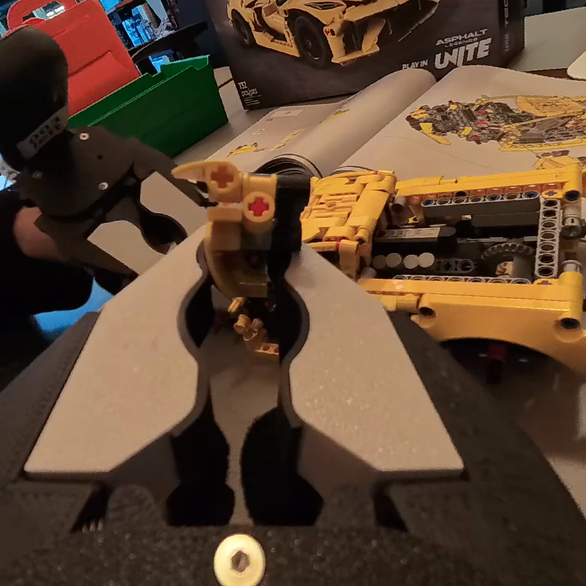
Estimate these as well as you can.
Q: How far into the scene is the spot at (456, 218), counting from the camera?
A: I'd say 23.5 centimetres.
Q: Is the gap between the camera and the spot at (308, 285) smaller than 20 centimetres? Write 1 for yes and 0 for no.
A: 1
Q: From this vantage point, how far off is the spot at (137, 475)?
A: 6.4 centimetres from the camera.
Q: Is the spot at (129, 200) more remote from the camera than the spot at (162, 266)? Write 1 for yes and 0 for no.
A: 1
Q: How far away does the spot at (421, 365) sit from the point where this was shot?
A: Roughly 8.5 centimetres.
